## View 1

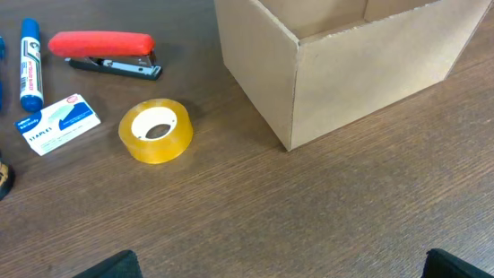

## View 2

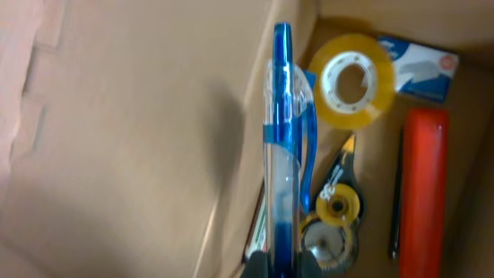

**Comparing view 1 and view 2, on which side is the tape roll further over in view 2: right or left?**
right

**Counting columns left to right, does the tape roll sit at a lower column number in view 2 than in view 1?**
no

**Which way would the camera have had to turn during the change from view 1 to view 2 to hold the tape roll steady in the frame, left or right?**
right

